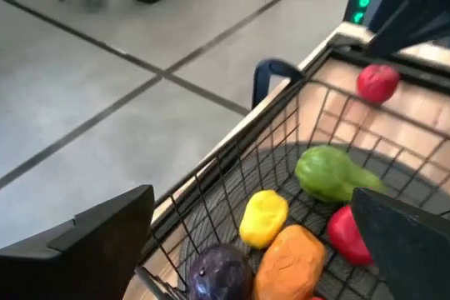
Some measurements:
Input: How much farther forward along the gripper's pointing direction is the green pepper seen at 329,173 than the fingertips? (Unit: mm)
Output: 189 millimeters forward.
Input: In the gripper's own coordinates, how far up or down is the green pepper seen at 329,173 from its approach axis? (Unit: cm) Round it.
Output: The gripper should go 7 centimeters down.
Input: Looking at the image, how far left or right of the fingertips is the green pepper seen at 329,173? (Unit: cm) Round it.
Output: Probably 10 centimeters to the right.
